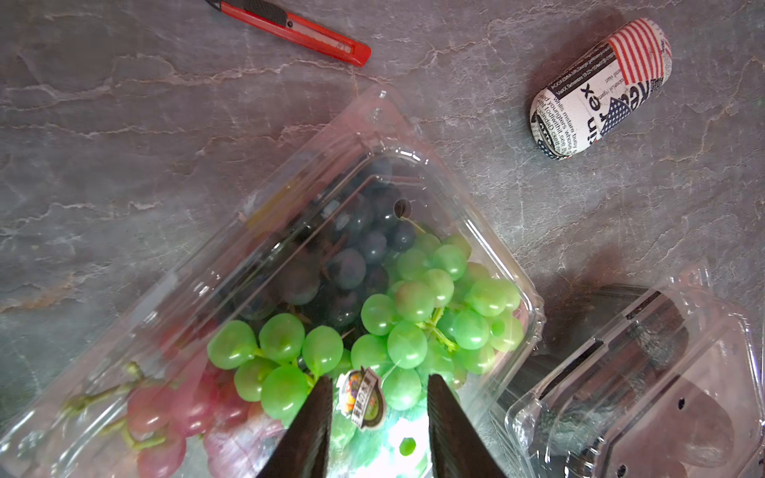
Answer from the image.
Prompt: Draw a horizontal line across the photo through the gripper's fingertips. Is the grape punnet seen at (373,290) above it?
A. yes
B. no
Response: A

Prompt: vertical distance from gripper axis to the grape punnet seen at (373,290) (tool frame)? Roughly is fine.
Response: 7 mm up

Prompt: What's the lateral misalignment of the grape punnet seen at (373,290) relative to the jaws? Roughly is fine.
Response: 3 mm left

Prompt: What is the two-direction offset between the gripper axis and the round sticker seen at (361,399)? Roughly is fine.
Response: 7 mm left and 12 mm down

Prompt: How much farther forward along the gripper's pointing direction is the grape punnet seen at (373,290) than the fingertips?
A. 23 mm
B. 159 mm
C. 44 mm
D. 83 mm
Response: C

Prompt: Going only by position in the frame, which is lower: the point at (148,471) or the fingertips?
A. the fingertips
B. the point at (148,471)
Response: B

